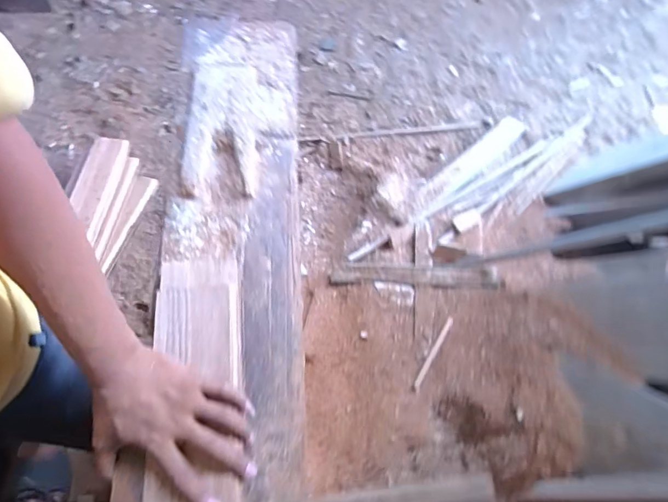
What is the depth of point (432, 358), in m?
0.990
